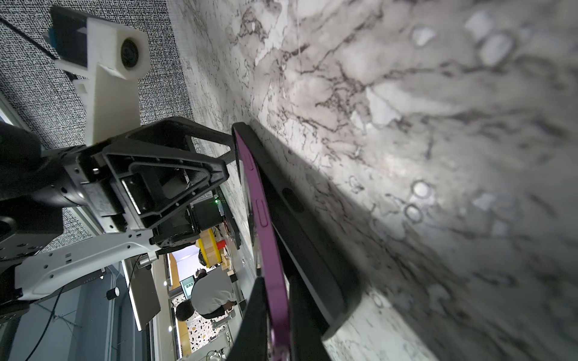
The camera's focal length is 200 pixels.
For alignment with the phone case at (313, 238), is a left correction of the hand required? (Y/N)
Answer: N
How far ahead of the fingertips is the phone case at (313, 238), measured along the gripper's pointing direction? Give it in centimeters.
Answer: about 1.3 centimeters
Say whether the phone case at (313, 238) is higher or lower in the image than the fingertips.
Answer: higher
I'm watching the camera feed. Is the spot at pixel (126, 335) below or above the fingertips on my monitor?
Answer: below
